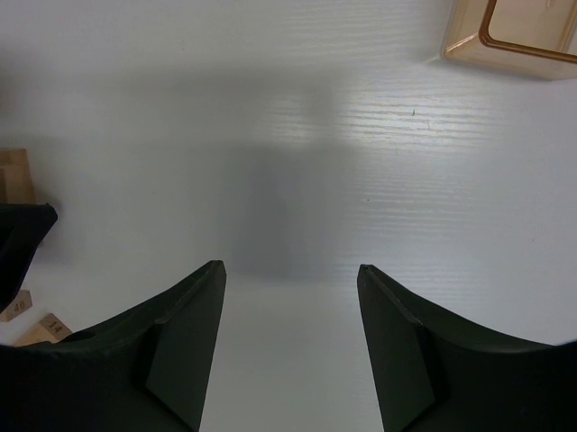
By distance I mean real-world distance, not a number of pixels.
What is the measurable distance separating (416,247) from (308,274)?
0.259ft

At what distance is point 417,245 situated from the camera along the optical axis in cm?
24.9

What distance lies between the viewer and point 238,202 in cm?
25.0

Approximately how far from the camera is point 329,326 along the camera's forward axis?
0.892 ft

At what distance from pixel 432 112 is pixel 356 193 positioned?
0.070 meters

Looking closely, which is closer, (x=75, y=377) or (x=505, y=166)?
(x=75, y=377)

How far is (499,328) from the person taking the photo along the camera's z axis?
262 mm

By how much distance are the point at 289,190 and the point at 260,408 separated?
7.46 inches

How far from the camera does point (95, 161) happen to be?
24.9 cm

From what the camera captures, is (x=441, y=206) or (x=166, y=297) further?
(x=441, y=206)

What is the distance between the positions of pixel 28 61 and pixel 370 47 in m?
0.224

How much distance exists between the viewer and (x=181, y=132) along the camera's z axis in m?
0.239

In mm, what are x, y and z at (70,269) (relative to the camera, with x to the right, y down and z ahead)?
(-176, 39, 275)

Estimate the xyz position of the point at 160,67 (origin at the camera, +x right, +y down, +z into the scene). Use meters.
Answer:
(-0.087, -0.099, 0.228)

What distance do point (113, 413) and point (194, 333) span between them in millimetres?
41

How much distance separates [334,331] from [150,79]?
0.728ft

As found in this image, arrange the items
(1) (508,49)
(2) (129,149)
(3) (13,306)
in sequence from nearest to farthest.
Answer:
(1) (508,49)
(2) (129,149)
(3) (13,306)

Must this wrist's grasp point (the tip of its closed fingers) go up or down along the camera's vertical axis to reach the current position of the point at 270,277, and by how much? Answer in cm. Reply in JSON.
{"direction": "down", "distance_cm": 2.1}

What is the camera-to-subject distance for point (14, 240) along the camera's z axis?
0.711 feet

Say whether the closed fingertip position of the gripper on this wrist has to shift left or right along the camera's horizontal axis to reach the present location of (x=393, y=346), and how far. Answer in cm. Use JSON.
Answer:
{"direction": "right", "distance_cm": 2.9}

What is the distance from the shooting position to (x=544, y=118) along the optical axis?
0.720 feet

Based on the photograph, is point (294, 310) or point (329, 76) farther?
point (294, 310)

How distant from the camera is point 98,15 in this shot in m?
0.222

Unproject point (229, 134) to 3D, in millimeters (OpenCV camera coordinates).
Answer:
(-44, -57, 237)

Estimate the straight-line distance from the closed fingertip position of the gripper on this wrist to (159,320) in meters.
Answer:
0.072

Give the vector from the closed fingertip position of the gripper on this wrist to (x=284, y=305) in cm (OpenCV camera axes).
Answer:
(-0.5, 4.3, 12.1)

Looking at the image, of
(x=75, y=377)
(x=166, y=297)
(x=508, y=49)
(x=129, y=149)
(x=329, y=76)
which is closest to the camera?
(x=75, y=377)
